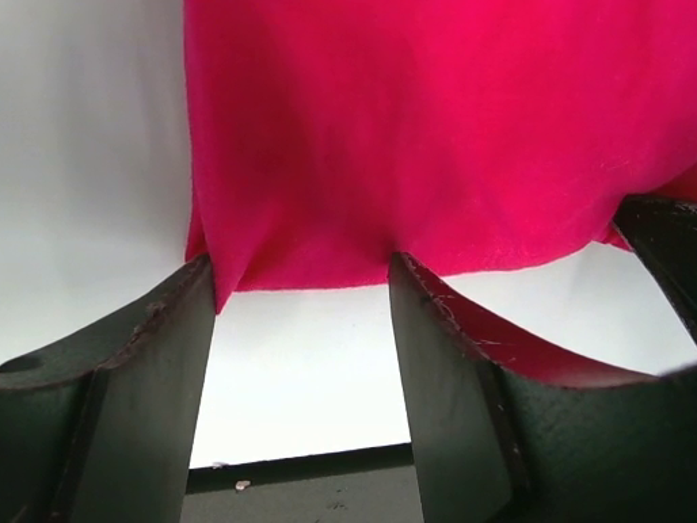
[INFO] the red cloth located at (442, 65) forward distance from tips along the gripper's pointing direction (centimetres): 3.4
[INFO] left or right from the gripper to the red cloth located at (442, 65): right
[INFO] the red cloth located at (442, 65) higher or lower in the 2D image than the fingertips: higher
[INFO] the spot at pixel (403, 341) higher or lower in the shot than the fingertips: lower
